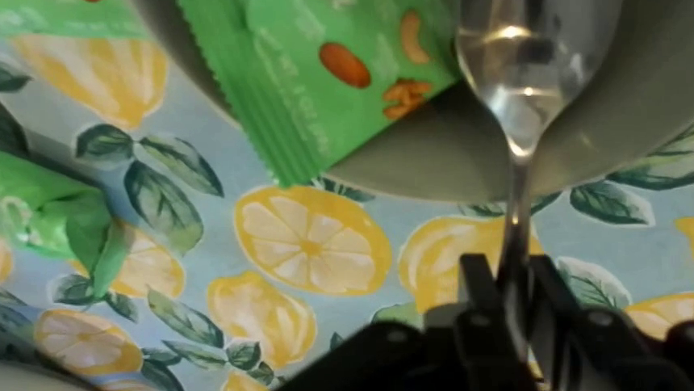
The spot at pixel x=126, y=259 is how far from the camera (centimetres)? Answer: It's about 34.6 centimetres away.
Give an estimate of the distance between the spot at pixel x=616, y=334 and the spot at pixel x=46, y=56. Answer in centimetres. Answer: approx 24.3 centimetres
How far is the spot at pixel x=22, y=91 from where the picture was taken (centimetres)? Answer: The spot at pixel x=22, y=91 sits about 27.6 centimetres away.
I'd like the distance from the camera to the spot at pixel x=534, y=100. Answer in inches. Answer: Approximately 5.7 inches.
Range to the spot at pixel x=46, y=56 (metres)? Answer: I'd estimate 0.258 metres.
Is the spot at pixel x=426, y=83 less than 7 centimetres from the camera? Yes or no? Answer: No
